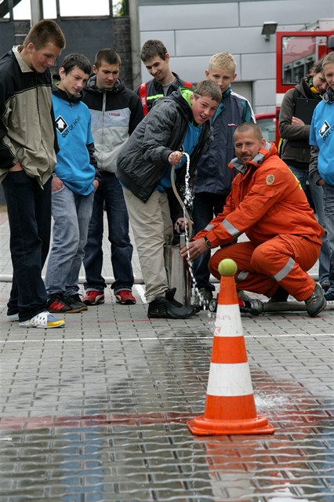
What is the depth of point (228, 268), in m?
4.738
